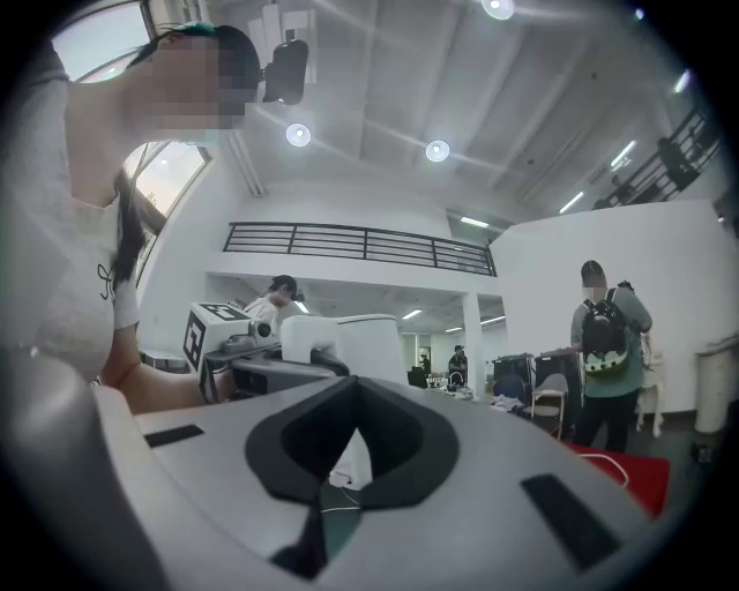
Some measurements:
the spot at pixel [491, 283] range from camera (meters): 3.11
direct distance the spot at pixel [397, 151]–the spot at pixel [253, 194] (meters): 3.53
the spot at pixel [370, 142] distance to camera (meters): 3.05
the spot at pixel [507, 232] depth (from camera) (meters): 2.91
camera-to-spot at pixel [381, 184] distance (meters): 3.88
3D distance between the spot at pixel [491, 283] and the spot at pixel [392, 216] (meters): 2.52
range to the spot at pixel [397, 151] (meters): 3.19
